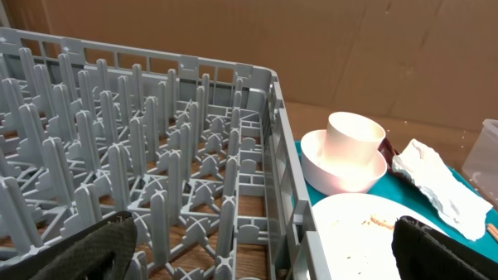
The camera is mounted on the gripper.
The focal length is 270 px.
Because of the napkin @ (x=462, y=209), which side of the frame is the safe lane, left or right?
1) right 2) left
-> 2)
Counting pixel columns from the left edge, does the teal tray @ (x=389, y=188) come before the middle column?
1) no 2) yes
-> 1)
